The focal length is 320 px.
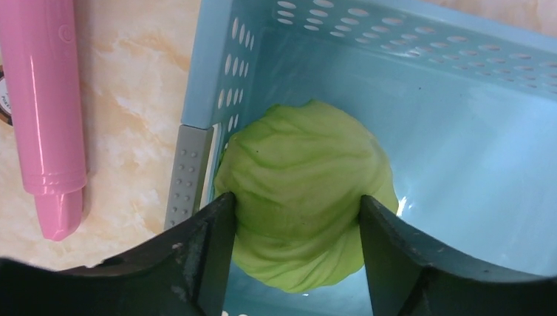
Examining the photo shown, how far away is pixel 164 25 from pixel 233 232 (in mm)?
138

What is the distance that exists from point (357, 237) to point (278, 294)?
124 millimetres

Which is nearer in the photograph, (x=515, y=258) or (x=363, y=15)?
(x=363, y=15)

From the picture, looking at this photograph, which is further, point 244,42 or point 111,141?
point 111,141

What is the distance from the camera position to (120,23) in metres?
0.198

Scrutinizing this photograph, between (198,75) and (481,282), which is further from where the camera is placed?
(198,75)

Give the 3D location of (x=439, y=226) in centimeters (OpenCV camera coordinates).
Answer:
(11.8, 5.0, 22.5)

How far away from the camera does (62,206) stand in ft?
0.660

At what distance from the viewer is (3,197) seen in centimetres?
22.6

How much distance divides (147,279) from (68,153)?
167 millimetres

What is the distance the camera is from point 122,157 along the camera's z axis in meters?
0.218

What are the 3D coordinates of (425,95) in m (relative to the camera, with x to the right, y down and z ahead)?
(0.096, -0.040, 0.202)

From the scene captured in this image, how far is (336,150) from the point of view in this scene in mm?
136

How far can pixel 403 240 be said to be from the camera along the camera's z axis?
0.088 metres

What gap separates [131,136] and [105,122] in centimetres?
1.8

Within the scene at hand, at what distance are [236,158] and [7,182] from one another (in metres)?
0.186

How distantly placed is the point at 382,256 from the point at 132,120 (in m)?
0.179

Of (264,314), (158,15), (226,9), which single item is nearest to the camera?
(226,9)

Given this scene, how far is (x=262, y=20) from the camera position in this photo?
0.572ft

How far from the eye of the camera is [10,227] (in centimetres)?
23.2

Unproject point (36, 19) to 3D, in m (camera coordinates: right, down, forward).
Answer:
(-0.124, -0.071, 0.170)

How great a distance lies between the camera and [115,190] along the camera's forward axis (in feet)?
0.734

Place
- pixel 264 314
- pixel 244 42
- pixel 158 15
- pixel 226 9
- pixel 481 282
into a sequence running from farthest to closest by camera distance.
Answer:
1. pixel 264 314
2. pixel 158 15
3. pixel 244 42
4. pixel 226 9
5. pixel 481 282
